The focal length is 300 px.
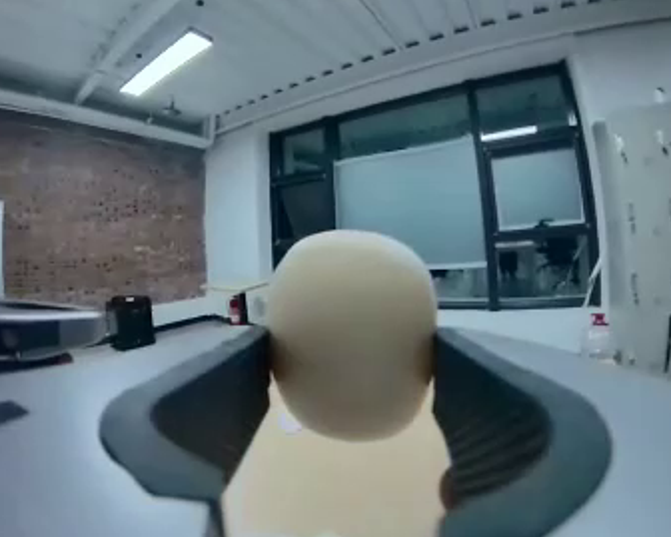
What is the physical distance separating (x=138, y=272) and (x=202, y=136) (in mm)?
1850

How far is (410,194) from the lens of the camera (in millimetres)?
2801

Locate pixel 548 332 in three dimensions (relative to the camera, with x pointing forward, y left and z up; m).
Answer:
(2.228, -1.715, -0.615)

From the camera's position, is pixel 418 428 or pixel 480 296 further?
pixel 480 296

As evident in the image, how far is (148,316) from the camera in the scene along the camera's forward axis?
3083mm

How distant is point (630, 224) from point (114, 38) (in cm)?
380.6

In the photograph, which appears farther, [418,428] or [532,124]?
[532,124]

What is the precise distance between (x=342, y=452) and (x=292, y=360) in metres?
0.660

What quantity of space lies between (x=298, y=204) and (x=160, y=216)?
173.3 cm

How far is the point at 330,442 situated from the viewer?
0.684m

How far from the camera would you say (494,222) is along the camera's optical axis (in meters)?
2.422

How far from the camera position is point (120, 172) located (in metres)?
2.972

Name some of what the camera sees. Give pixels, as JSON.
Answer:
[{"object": "wooden table", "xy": [330, 524]}, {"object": "soap", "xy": [352, 334]}]

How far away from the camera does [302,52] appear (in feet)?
7.183

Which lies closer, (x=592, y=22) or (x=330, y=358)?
(x=330, y=358)

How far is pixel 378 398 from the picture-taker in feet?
0.328

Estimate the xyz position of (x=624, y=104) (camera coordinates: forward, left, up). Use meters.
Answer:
(1.456, -2.180, 1.065)

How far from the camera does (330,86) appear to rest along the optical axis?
2618mm
